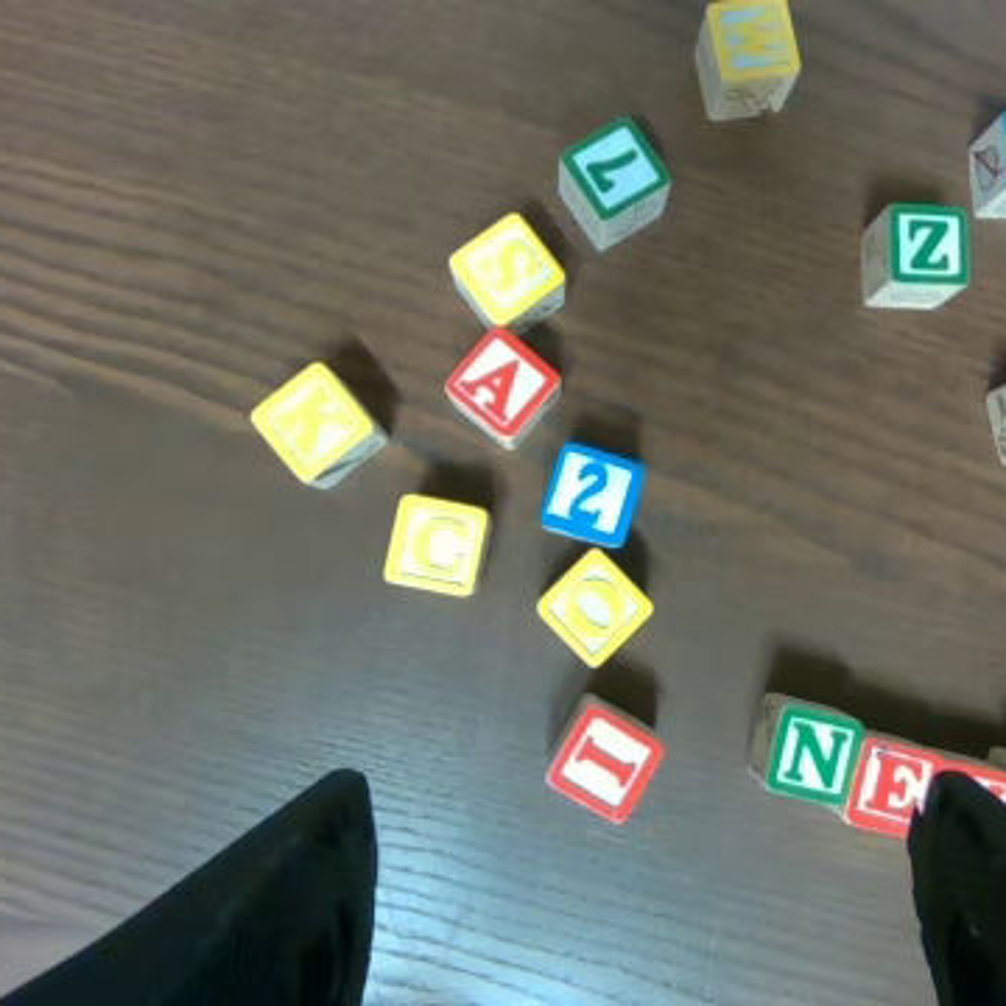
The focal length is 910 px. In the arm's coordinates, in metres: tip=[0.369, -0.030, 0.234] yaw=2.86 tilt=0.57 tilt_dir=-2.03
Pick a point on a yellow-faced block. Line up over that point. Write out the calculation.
Yellow-faced block: pixel (596, 610)
Spot straight below the gripper: (557, 662)
Error right in the picture ≈ 0.011 m
Error up in the picture ≈ 0.019 m
Picture right, in the arm's axes = (cos(yaw), sin(yaw)) = (cos(2.86), sin(2.86)) = (-0.961, 0.278)
Picture up, in the arm's axes = (-sin(yaw), cos(yaw)) = (-0.278, -0.961)
Move = error right × picture right + error up × picture up = 0.011 × (-0.961, 0.278) + 0.019 × (-0.278, -0.961) = (-0.016, -0.015) m
Target = tip + move = (0.369, -0.030) + (-0.016, -0.015) = (0.353, -0.045) m
Length of the move = √((-0.016)² + (-0.015)²) = 0.022 m
Lined up before moving (within 0.02 m)? 0.022 ≥ 0.02, so no
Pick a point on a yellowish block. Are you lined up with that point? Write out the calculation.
Yellowish block: pixel (504, 266)
Spot straight below the gripper: (557, 662)
Error right in the picture ≈ -0.023 m
Error up in the picture ≈ 0.136 m
Picture right, in the arm's axes = (cos(yaw), sin(yaw)) = (cos(2.86), sin(2.86)) = (-0.961, 0.278)
Picture up, in the arm's axes = (-sin(yaw), cos(yaw)) = (-0.278, -0.961)
Move = error right × picture right + error up × picture up = -0.023 × (-0.961, 0.278) + 0.136 × (-0.278, -0.961) = (-0.016, -0.137) m
Target = tip + move = (0.369, -0.030) + (-0.016, -0.137) = (0.353, -0.167) m
Length of the move = √((-0.016)² + (-0.137)²) = 0.138 m
Lined up (within 0.02 m)? 0.138 ≥ 0.02, so no
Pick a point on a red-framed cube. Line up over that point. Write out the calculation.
Red-framed cube: pixel (504, 387)
Spot straight below the gripper: (557, 662)
Error right in the picture ≈ -0.022 m
Error up in the picture ≈ 0.094 m
Picture right, in the arm's axes = (cos(yaw), sin(yaw)) = (cos(2.86), sin(2.86)) = (-0.961, 0.278)
Picture up, in the arm's axes = (-sin(yaw), cos(yaw)) = (-0.278, -0.961)
Move = error right × picture right + error up × picture up = -0.022 × (-0.961, 0.278) + 0.094 × (-0.278, -0.961) = (-0.005, -0.096) m
Target = tip + move = (0.369, -0.030) + (-0.005, -0.096) = (0.364, -0.126) m
Length of the move = √((-0.005)² + (-0.096)²) = 0.096 m
Lined up before moving (within 0.02 m)? 0.096 ≥ 0.02, so no
